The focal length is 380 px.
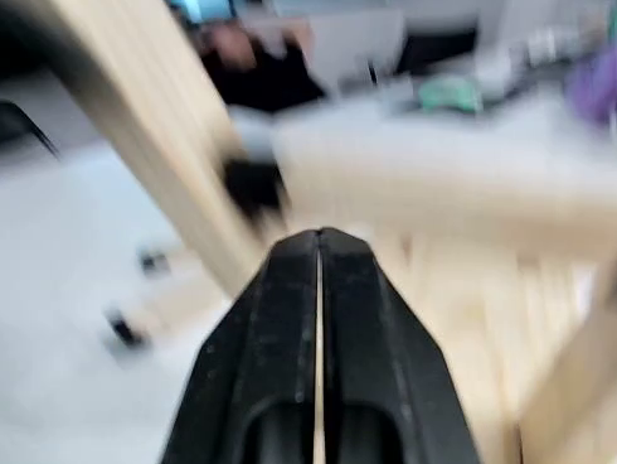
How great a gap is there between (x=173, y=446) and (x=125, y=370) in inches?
7.69

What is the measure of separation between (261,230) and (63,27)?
0.083 metres

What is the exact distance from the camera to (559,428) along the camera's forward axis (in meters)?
0.128

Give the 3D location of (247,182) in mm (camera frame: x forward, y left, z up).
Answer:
(132, 21, 17)

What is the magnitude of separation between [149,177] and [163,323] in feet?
0.507

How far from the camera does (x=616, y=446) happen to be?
10.7cm

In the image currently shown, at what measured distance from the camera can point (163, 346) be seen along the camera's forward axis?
231 millimetres

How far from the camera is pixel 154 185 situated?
4.85 inches

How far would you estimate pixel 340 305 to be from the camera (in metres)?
0.066

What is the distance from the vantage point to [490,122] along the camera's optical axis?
50.9 cm

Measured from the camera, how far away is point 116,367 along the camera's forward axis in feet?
0.732

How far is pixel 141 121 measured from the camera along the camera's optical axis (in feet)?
0.345

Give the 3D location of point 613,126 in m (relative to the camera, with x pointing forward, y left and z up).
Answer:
(0.447, -0.357, 0.123)

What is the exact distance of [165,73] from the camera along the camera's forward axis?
115 mm

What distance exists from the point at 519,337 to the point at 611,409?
0.095 meters

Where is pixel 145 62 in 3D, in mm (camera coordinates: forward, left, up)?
(108, 46, 48)
